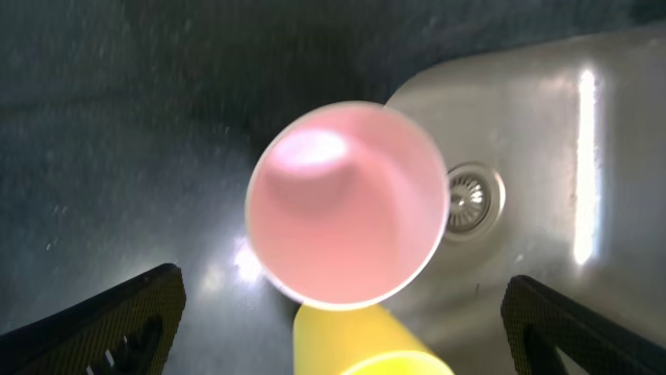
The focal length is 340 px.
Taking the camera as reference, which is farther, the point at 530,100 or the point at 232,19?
the point at 530,100

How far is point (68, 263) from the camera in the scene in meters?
0.171

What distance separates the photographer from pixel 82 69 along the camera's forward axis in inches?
6.35

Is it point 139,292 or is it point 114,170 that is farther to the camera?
point 114,170

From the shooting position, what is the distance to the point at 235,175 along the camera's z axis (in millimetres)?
190

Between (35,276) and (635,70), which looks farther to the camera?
(635,70)

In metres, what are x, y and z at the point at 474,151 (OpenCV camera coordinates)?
(0.107, -0.027, 0.243)

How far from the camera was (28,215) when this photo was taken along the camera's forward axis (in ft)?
0.534

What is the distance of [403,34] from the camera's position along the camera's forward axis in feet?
0.691

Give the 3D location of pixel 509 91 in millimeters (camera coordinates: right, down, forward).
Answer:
(133, -71, 243)

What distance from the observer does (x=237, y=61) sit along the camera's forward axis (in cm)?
18.4

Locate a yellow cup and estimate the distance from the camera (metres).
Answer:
[363, 344], 0.156 metres

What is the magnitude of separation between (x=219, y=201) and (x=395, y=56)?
13.9 centimetres

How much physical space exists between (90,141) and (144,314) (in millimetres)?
125

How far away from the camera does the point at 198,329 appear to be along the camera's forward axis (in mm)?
196

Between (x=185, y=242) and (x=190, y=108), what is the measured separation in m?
0.073

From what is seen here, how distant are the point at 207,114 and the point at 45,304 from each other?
12.7 cm

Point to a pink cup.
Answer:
(349, 218)

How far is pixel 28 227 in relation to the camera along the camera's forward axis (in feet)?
0.537
